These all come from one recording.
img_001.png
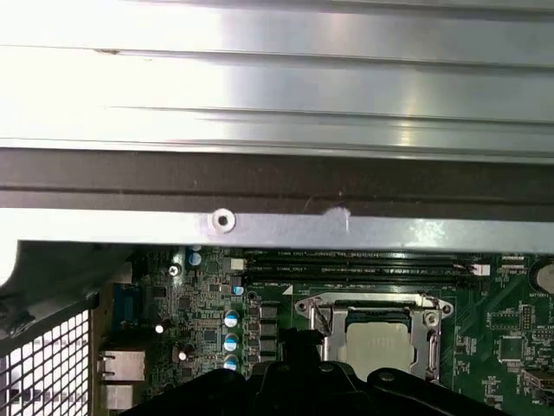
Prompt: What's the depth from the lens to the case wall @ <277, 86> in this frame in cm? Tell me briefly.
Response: Close to 24 centimetres.

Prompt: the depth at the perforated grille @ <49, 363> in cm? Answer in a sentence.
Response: It's roughly 15 centimetres from the lens.

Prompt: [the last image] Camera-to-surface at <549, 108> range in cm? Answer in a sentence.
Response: I'd say 24 centimetres.

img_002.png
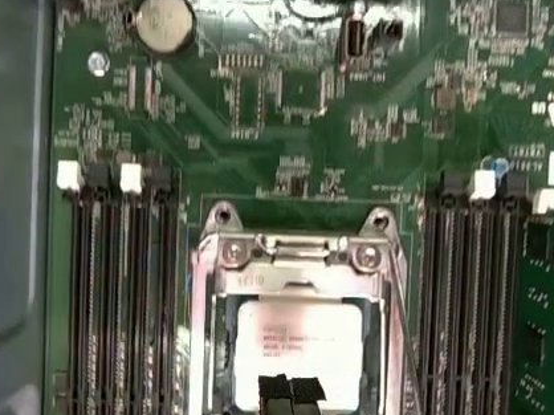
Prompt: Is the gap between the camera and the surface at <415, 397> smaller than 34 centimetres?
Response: yes

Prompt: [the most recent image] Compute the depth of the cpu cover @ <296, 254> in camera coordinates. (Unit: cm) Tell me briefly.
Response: Maybe 18 centimetres.

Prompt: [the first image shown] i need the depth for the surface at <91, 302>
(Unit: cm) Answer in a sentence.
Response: I'd say 18 centimetres.

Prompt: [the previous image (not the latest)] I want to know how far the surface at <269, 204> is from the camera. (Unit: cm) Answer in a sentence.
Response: Its depth is about 7 centimetres.

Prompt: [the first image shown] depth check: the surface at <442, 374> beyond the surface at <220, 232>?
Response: yes

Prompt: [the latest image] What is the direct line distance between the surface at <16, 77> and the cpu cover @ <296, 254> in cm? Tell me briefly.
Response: Around 11 centimetres.

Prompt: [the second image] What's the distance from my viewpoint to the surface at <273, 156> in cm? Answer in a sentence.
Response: The camera is 19 centimetres from the surface at <273, 156>.

